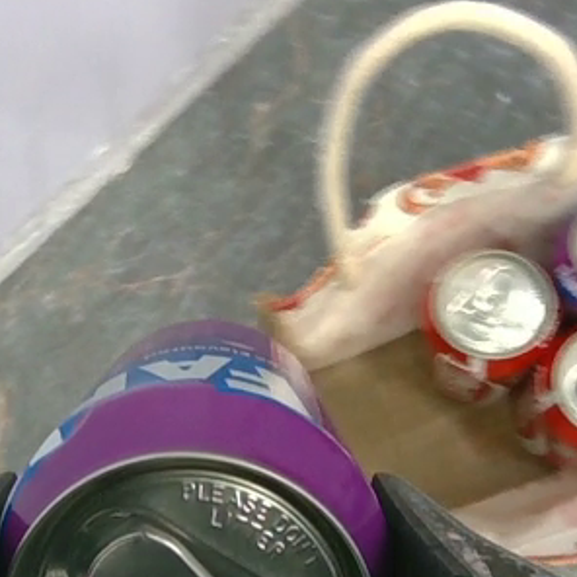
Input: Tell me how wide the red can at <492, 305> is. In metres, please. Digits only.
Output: 0.060
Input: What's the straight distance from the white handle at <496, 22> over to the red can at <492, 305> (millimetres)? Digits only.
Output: 140
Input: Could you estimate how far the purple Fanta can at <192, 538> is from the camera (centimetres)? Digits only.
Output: 10.6
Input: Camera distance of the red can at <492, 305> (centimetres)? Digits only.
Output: 36.4
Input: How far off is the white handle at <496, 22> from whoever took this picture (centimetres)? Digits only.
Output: 26.2
